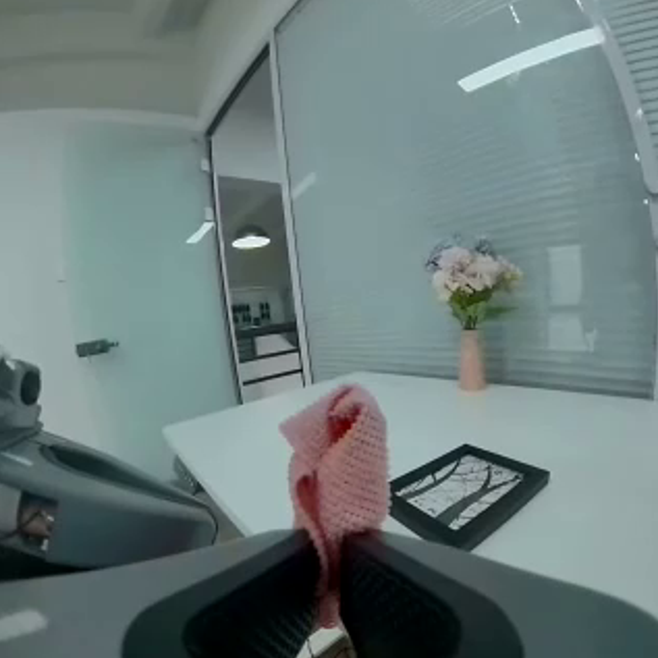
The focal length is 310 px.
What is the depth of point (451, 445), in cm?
39.9
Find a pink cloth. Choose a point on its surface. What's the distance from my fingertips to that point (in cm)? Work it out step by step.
Where the fingertips would meet: pixel (312, 520), depth: about 10.7 cm
Pink cloth: pixel (341, 455), depth: about 10.6 cm
Forward = object depth - fingertip depth = 10.6 - 10.7 = -0.1 cm
Right of the fingertips: about 1.0 cm
Down from the fingertips: about -2.5 cm
Straight-line distance = sqrt(forward^2 + right^2 + down^2) = sqrt((-0.1)^2 + 1.0^2 + (-2.5)^2) = 2.7 cm
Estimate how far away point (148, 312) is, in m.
1.622
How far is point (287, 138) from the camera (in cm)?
107.3
